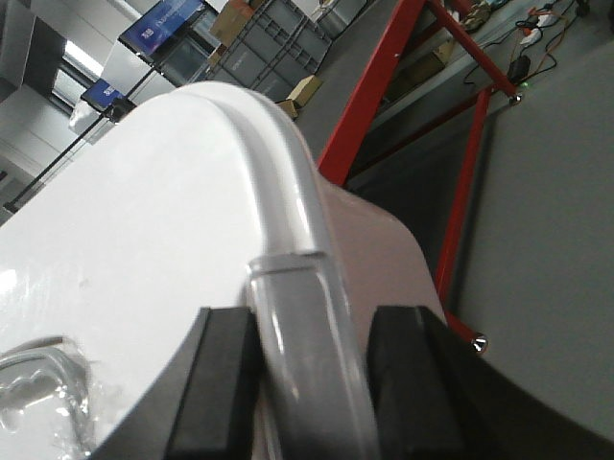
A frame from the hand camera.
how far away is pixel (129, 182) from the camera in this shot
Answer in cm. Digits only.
18.1

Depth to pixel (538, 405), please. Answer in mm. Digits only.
73

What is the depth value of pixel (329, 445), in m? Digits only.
0.089

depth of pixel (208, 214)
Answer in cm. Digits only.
13.9

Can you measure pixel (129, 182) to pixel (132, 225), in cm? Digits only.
2.1

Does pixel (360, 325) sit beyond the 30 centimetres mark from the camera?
no

